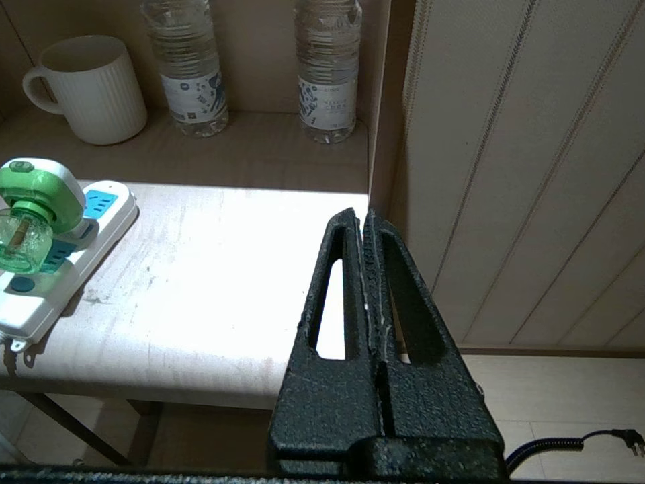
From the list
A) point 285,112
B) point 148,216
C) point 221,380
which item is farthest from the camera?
point 285,112

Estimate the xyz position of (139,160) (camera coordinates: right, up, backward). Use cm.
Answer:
(-21.5, 9.5, -50.6)

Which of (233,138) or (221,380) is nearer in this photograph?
(221,380)

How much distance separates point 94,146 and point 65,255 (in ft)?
0.65

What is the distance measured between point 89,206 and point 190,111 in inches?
6.62

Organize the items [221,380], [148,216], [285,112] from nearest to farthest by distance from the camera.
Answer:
1. [221,380]
2. [148,216]
3. [285,112]

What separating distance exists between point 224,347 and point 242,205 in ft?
0.53

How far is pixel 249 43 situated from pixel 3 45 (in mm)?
306

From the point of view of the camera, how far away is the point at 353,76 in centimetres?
48.5

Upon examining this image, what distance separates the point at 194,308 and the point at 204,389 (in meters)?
0.07

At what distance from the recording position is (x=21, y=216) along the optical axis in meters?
0.32

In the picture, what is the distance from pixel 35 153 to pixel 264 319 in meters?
0.36

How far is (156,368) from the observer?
35.9cm

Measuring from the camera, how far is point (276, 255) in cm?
42.2

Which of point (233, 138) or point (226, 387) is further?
point (233, 138)

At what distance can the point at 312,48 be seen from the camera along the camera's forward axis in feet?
1.50

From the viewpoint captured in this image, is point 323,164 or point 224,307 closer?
point 224,307

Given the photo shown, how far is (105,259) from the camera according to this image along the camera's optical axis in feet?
1.36

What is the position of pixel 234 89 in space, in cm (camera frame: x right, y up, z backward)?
(-11.4, 19.8, -56.3)

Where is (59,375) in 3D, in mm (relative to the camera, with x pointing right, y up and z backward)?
(-220, -112, -359)

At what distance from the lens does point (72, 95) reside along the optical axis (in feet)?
1.59

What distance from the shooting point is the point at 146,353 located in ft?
1.19

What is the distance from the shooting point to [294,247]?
428 millimetres
